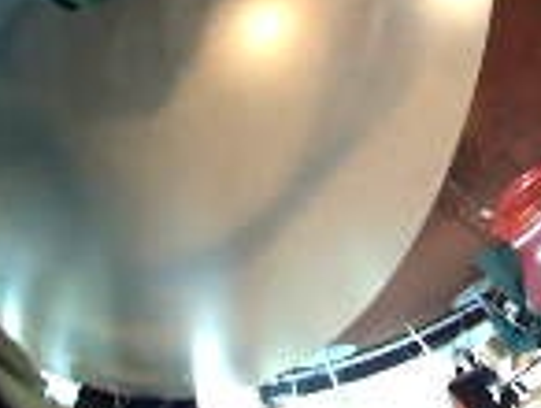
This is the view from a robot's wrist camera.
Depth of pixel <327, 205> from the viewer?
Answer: 11.5 cm.
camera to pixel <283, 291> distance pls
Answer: 15.8 cm.
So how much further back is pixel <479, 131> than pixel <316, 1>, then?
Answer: 97.1 cm.
